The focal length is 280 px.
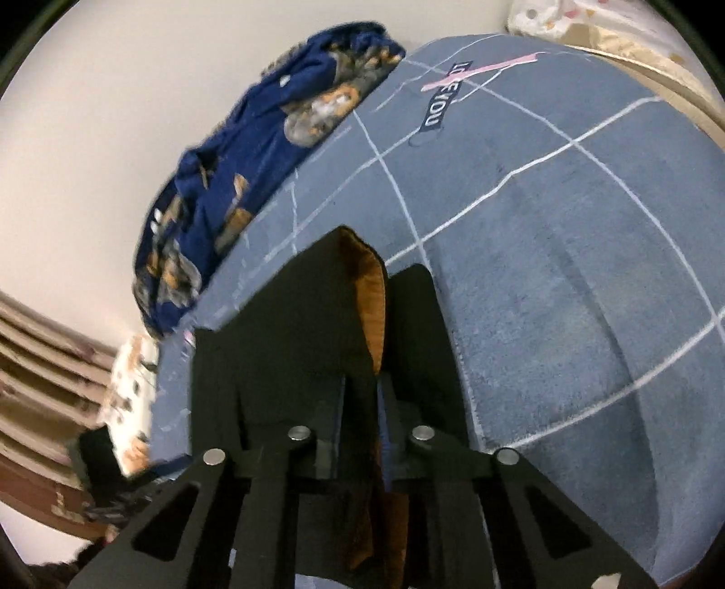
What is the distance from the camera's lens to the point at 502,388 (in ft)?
0.356

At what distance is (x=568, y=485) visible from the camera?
0.070 meters

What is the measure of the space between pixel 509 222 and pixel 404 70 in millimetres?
345

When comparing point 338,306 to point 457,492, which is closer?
point 457,492

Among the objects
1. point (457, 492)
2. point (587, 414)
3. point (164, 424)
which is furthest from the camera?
point (164, 424)

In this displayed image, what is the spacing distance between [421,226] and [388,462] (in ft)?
0.488

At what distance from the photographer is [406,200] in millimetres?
197

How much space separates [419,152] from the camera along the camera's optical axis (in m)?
0.206

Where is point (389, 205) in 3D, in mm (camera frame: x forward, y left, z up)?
(207, -23, 79)

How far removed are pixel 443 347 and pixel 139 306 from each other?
0.776m

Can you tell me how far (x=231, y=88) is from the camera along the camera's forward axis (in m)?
0.378

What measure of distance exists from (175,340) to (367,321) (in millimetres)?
656

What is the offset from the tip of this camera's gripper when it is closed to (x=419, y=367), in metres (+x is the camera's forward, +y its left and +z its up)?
(0.003, -0.028, 0.007)

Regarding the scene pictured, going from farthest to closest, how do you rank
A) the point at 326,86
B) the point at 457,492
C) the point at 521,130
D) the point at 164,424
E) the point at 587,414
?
the point at 164,424 > the point at 326,86 > the point at 521,130 > the point at 587,414 > the point at 457,492

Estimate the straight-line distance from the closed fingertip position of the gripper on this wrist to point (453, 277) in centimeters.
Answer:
7.5

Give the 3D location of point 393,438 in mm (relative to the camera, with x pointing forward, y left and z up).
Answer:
(78, -10, -40)

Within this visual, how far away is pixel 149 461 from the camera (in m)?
0.603

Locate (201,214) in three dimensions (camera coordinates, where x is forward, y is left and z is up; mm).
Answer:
(403, 269, 158)

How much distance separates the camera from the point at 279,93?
0.341 meters

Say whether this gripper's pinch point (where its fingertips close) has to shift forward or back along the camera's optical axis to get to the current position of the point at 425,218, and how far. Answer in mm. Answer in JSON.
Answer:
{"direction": "forward", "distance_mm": 48}

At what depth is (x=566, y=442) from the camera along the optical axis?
0.079 meters

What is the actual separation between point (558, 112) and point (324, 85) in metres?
0.367

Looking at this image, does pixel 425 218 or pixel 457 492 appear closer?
pixel 457 492

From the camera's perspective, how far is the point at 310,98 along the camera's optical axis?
0.350m

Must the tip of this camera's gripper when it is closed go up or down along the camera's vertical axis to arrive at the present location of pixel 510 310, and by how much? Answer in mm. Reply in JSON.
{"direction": "up", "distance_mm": 35}

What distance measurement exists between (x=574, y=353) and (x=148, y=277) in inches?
28.36

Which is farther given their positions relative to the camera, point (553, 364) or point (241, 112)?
point (241, 112)
